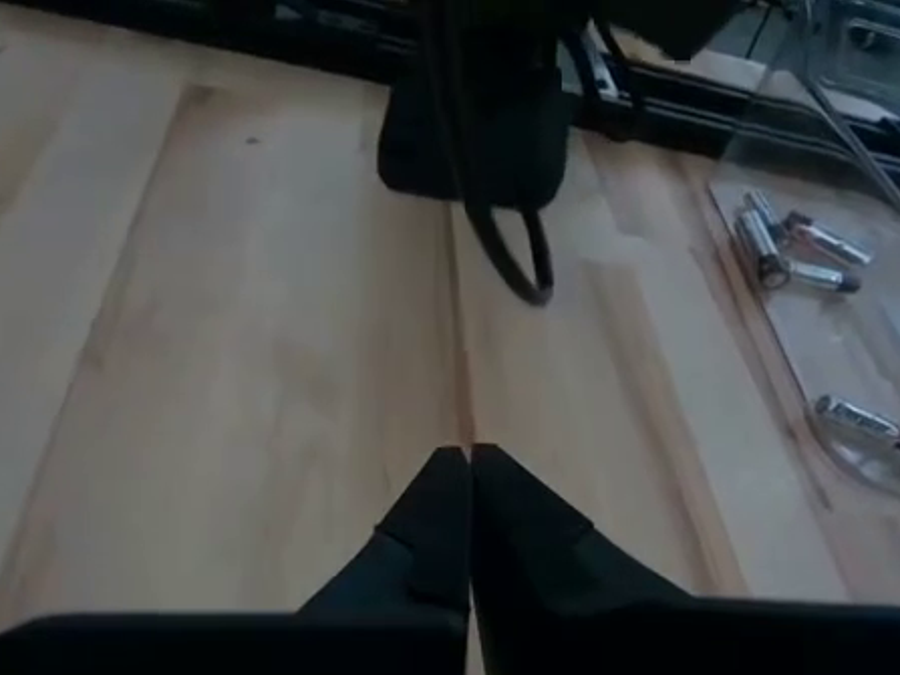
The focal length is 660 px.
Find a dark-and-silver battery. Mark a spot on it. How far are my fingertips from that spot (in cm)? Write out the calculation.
Where the fingertips would meet: at (454, 472), depth ≈ 10.9 cm
Dark-and-silver battery: at (808, 230), depth ≈ 36.1 cm
Ahead = object depth − fingertip depth = 36.1 − 10.9 = 25.2 cm
Right of the fingertips ≈ 22.1 cm
Down from the fingertips ≈ -9.0 cm
Distance = √(ahead² + right² + down²) = √(25.2² + 22.1² + (-9.0)²) = 34.7 cm
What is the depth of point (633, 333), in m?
0.292
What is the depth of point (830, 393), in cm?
29.7
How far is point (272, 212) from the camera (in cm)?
28.6
